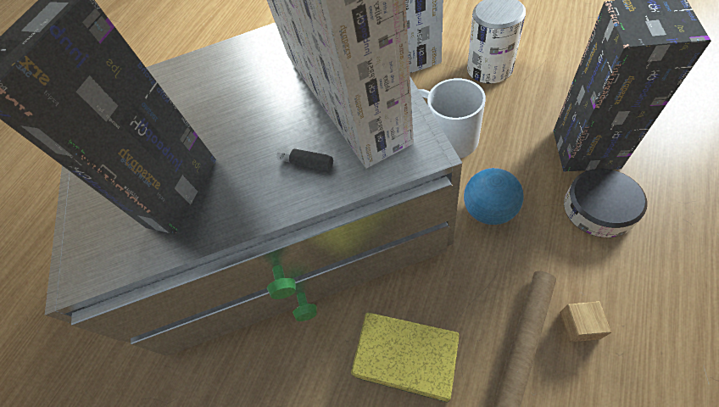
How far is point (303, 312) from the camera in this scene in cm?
44.2

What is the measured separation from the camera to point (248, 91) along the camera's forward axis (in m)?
0.464

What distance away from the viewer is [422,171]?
1.215 ft

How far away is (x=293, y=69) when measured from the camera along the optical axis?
47.2 cm

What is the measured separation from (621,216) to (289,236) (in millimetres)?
387

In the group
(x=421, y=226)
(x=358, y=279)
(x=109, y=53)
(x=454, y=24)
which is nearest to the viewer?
(x=109, y=53)

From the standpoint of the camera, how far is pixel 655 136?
21.86 inches

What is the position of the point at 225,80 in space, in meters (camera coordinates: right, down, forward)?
(-0.163, -0.149, 0.482)

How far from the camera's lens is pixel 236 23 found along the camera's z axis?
851 mm

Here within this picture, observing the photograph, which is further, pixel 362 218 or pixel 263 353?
pixel 263 353

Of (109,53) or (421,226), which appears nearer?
(109,53)

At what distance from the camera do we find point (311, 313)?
44.8 centimetres

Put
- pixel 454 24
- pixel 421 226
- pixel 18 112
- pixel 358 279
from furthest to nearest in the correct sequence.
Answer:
1. pixel 454 24
2. pixel 358 279
3. pixel 421 226
4. pixel 18 112

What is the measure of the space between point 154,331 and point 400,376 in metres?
0.271

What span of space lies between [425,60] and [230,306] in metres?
0.501

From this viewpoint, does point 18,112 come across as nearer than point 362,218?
Yes

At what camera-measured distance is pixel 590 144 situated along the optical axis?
1.630 feet

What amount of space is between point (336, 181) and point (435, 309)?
21.3cm

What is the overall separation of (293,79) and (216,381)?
0.370 meters

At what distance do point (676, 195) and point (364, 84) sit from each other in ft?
1.503

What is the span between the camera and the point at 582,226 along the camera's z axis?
493 millimetres

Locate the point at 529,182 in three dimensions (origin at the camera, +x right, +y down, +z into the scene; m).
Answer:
(0.235, -0.029, 0.548)

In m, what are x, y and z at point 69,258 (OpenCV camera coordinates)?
(-0.278, 0.052, 0.382)
